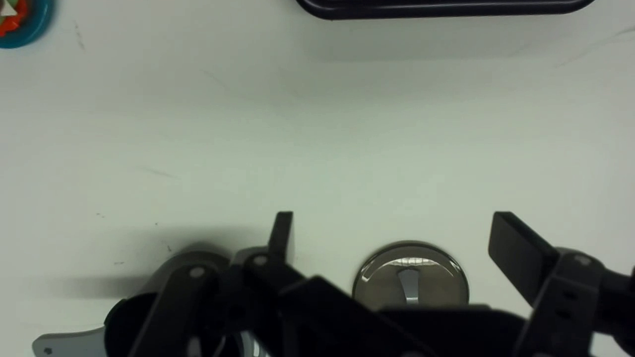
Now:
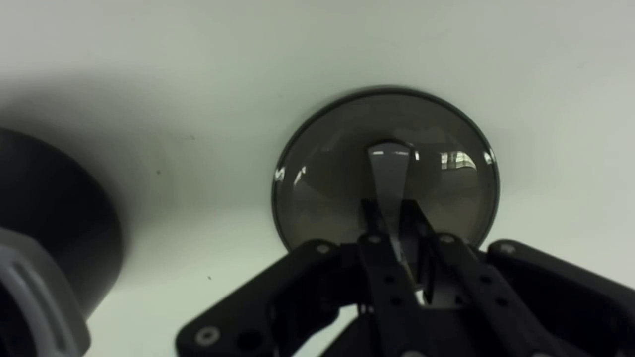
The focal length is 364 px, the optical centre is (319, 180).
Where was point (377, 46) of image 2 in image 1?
[391, 223]
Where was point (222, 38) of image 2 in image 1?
[318, 216]
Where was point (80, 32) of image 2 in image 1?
[253, 210]
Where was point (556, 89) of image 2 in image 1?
[477, 246]
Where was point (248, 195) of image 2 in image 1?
hidden
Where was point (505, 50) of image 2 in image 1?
[451, 227]
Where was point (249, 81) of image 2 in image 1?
[329, 234]
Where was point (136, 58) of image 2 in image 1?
hidden
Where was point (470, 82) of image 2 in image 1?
[435, 240]
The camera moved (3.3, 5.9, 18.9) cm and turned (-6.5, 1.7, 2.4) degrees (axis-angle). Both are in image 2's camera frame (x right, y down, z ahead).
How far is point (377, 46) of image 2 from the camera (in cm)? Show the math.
Match in image 1: (391, 223)
Lens distortion: small
Without the rotation = (391, 223) rotated by (6.5, -1.7, -2.4) degrees = (380, 179)
Disparity in y = 179 - 46 = 133 px
Pixels from centre = 179 - 180 = -1 px
Depth = (focal length · move down - pixels from centre · move ahead) / disparity = (364 · 5.9 - (-1) · 18.9) / 133 = (2147.6 - (-18.9)) / 133 = 2166.5 / 133 = 16.3 cm
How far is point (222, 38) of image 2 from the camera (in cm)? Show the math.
Match in image 1: (318, 216)
Lens distortion: small
Without the rotation = (318, 216) rotated by (6.5, -1.7, -2.4) degrees = (308, 175)
Disparity in y = 175 - 38 = 137 px
Pixels from centre = 175 - 180 = -5 px
Depth = (focal length · move down - pixels from centre · move ahead) / disparity = (364 · 5.9 - (-5) · 18.9) / 137 = (2147.6 - (-94.5)) / 137 = 2242.1 / 137 = 16.4 cm
